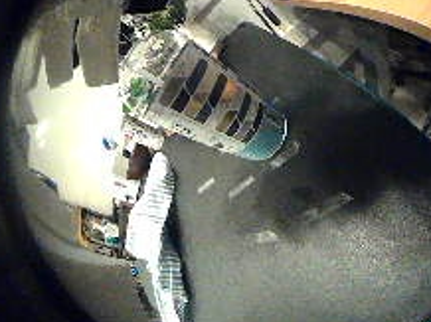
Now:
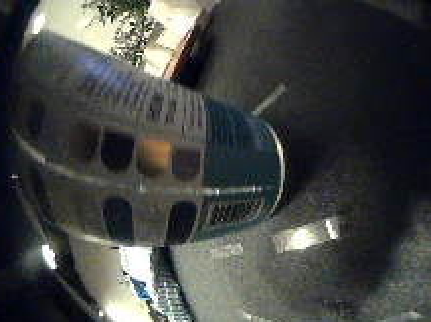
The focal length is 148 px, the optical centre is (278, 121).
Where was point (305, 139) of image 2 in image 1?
[286, 116]
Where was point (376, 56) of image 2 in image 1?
[315, 83]
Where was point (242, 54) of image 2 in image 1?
[255, 81]
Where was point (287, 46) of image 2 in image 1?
[280, 79]
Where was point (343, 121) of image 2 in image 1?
[300, 108]
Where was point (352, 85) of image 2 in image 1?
[305, 95]
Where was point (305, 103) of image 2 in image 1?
[287, 103]
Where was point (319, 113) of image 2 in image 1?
[292, 106]
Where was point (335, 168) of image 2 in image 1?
[297, 124]
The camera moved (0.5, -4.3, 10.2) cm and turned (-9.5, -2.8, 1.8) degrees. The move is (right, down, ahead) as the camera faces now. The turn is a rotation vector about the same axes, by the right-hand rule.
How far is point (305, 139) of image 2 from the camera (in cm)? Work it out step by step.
Match in image 1: (286, 116)
Lens distortion: small
With the camera's turn undone = (286, 116) rotated by (9.5, 2.8, -1.8) degrees = (293, 91)
Shift in y = 91 - 139 = -48 px
Pixels from centre = 91 - 121 = -30 px
Depth = (focal length * move down - pixels from centre * move ahead) / shift = (148 * (-4.3) - (-30) * 10.2) / (-48) = (-636.4 - (-306)) / (-48) = -330.4 / (-48) = 6.9 cm
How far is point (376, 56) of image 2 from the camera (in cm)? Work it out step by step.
Match in image 1: (315, 83)
Lens distortion: too large to triangulate
Depth ≈ 5.8 cm
